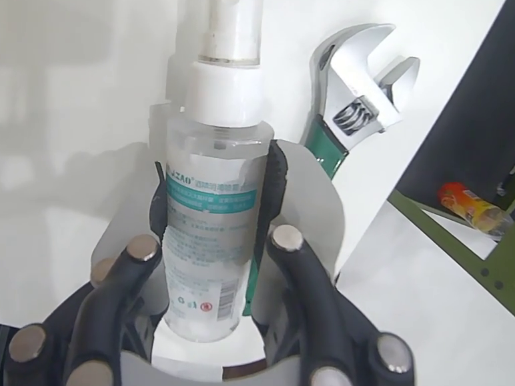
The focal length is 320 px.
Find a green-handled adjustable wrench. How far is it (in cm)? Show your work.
Location: (359, 105)
Edge pixels: (317, 49), (385, 129)
Size in the image = √((385 − 317)² + (129 − 49)²) = 105 px
True size ≈ 4.3 cm
Distance = focal length × true size / size in the image = 320 × 4.3 / 105 = 13.1 cm
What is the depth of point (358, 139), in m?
0.13
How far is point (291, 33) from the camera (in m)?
0.12
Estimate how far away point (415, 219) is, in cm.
57.7
